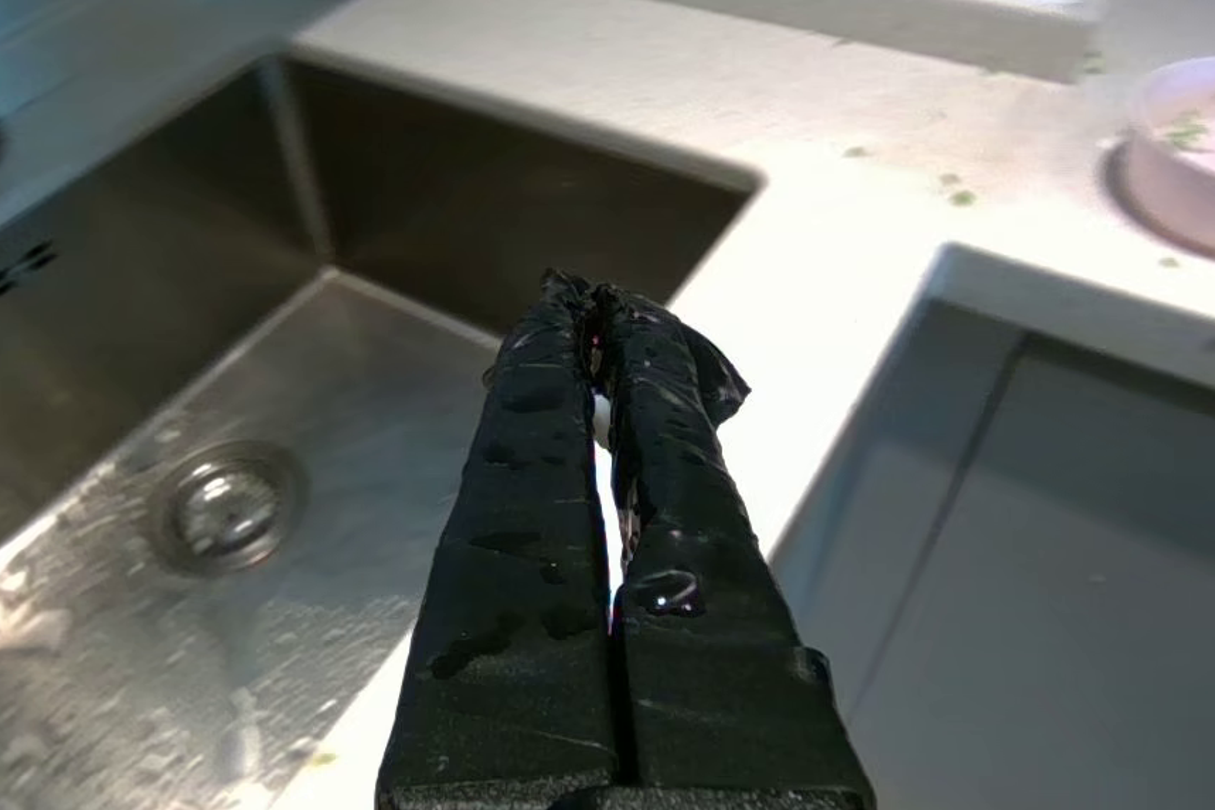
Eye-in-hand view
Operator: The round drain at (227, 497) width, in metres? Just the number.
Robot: 0.108
